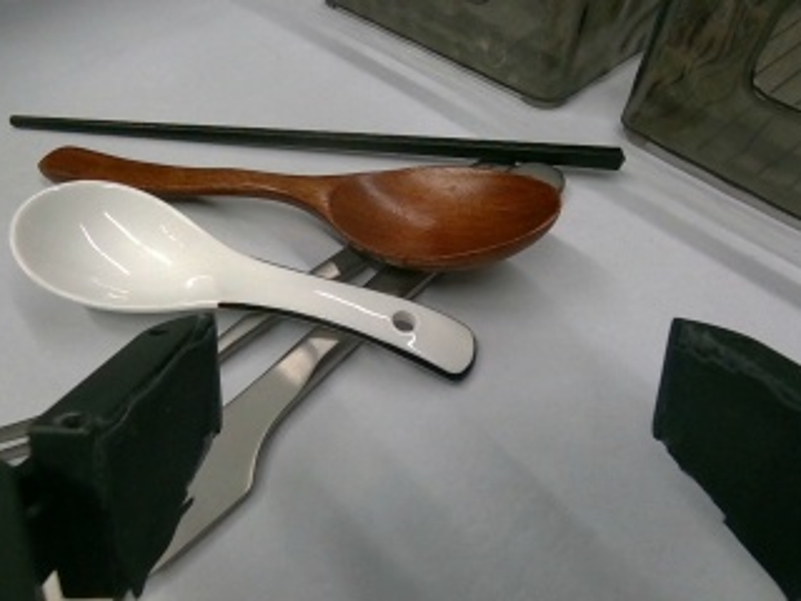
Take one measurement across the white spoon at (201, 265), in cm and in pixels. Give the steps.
Actual span ≈ 12.3 cm
Edges: (11, 227), (440, 313)
Span in pixels = √((440 − 11)² + (313 − 227)²) = 438 px
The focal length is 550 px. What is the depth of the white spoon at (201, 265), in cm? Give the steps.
Distance from the camera = focal length × actual span ÷ span in pixels = 550 × 12.3 ÷ 438 = 15.4 cm
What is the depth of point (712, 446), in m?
0.082
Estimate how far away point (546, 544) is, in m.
0.116
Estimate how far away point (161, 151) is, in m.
0.209
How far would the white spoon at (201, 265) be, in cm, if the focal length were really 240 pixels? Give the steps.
Distance from the camera = focal length × actual span ÷ span in pixels = 240 × 12.3 ÷ 438 = 6.7 cm
